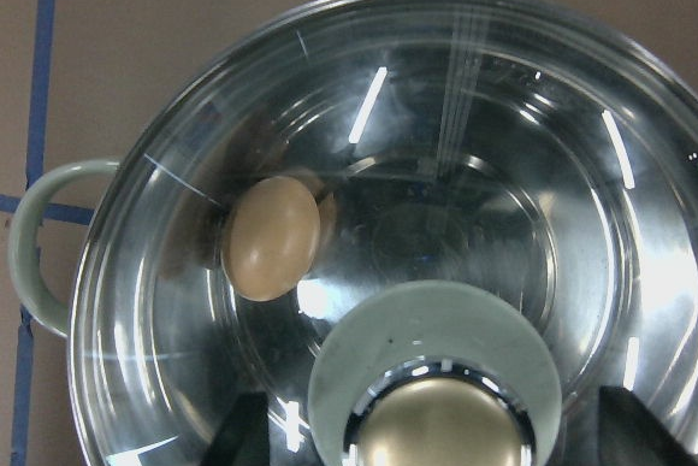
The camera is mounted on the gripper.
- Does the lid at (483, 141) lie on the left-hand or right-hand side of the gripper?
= right
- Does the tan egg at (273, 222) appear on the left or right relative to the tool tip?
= left
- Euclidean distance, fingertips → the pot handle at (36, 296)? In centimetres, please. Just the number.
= 15.2
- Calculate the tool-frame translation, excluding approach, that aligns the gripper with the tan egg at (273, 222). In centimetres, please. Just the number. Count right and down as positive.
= [-6.2, -3.9]
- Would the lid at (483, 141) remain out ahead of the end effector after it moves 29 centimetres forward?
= no
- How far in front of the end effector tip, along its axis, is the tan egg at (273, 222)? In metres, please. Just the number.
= 0.091
